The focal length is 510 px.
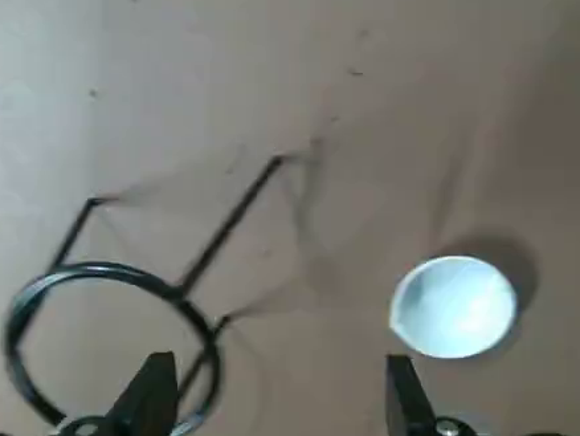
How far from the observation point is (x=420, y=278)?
298 millimetres

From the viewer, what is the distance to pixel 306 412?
35.4cm

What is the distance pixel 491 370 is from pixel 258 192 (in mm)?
187

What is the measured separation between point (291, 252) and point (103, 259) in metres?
0.117

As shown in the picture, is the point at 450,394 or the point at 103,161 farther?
the point at 450,394

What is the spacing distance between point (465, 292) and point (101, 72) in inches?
9.36

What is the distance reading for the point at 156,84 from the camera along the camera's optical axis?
0.904 feet

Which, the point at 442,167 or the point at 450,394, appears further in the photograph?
the point at 450,394

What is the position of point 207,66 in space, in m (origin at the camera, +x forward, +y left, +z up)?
(0.269, 0.044, 0.080)

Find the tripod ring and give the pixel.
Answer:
(113,335)

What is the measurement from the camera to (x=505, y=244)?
29.2cm

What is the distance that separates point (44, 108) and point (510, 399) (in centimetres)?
33.6

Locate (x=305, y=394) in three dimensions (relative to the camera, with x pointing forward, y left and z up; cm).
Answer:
(34.7, -1.0, -11.7)

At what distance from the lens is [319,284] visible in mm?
314

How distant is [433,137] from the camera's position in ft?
0.891

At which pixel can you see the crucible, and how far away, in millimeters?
(454, 306), 301 millimeters

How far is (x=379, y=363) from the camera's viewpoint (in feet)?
1.091

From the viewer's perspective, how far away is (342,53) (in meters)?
0.259

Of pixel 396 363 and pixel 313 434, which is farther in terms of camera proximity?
pixel 313 434
